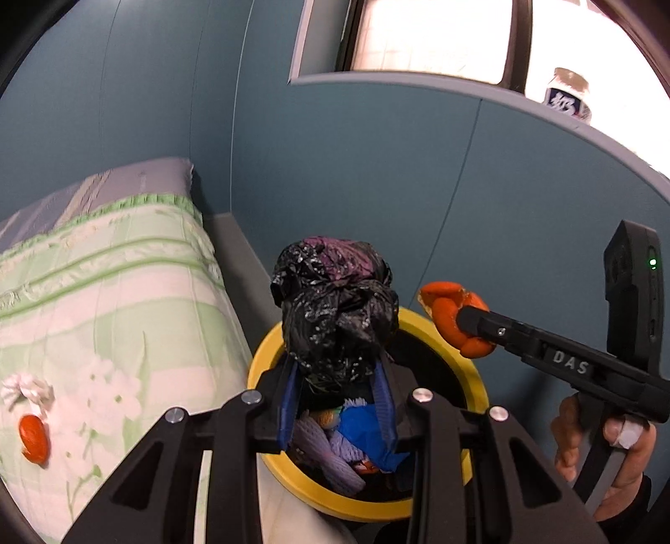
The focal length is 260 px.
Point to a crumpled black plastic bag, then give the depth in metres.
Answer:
[335,310], 0.096 metres

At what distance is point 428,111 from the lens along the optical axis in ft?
1.11

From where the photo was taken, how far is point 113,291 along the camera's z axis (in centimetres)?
29.5

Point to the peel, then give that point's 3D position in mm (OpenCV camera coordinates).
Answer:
(454, 318), at (88, 25, 175)

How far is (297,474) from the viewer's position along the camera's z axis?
15.9cm

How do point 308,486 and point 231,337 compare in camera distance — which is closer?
point 308,486

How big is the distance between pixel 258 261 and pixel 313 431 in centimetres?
106.4

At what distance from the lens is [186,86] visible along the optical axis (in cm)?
95.4

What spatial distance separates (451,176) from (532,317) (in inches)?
9.74

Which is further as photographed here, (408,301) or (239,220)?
(239,220)

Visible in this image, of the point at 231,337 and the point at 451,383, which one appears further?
the point at 231,337

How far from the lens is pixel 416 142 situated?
385 mm

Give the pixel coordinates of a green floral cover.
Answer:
(105, 293)

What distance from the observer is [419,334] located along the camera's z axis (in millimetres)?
336

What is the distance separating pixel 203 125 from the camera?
1178 millimetres

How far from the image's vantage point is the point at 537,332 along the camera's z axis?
0.11m

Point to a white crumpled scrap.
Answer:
(27, 387)

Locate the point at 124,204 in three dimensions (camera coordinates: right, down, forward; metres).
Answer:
(-0.661, -0.252, 0.582)

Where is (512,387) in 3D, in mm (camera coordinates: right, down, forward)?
(293, 169, 325)

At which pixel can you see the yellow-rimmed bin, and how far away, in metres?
(268, 356), 0.252 metres

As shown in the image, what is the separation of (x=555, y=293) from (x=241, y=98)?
5.224ft

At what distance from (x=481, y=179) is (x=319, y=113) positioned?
489 mm
